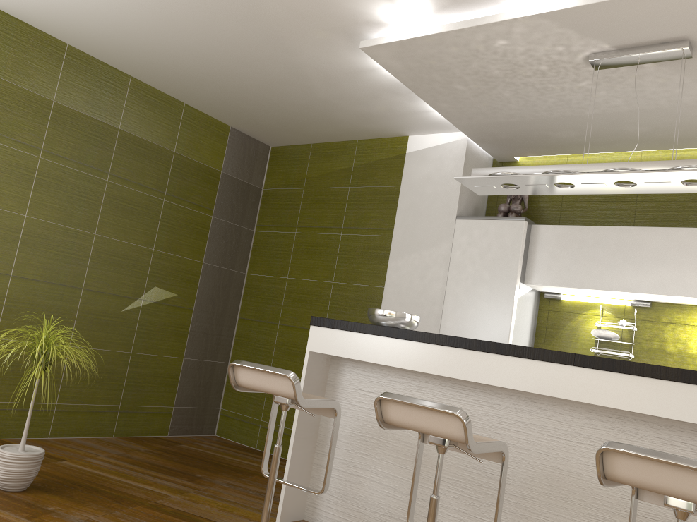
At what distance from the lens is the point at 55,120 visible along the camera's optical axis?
4362mm

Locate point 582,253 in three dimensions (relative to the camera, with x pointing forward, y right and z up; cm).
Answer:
(420, 157, 5)

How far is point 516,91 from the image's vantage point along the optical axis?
3.76 m

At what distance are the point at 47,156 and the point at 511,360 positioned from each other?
3412mm

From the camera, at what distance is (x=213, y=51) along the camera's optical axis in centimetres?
413

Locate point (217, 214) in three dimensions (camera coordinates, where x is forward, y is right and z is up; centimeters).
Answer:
(556, -117, 42)

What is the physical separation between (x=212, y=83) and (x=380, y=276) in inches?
77.0

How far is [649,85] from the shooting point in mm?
3417

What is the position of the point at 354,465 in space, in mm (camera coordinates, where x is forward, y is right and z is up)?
(3425, 31, -1116)

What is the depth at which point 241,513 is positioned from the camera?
3.45 meters

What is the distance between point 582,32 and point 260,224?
141 inches

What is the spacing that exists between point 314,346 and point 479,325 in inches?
56.1

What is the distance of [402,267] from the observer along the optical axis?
4868 mm

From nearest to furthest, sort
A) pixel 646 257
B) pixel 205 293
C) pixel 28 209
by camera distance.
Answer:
pixel 646 257 < pixel 28 209 < pixel 205 293

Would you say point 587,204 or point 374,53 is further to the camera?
point 587,204

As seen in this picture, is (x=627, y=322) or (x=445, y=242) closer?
(x=627, y=322)

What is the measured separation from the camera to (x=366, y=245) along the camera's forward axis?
16.8ft

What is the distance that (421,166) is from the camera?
4957 millimetres

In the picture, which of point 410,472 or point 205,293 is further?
point 205,293

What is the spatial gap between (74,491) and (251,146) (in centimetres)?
344

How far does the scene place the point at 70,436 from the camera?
181 inches

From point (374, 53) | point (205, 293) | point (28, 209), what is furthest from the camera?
point (205, 293)

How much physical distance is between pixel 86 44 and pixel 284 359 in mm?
2874
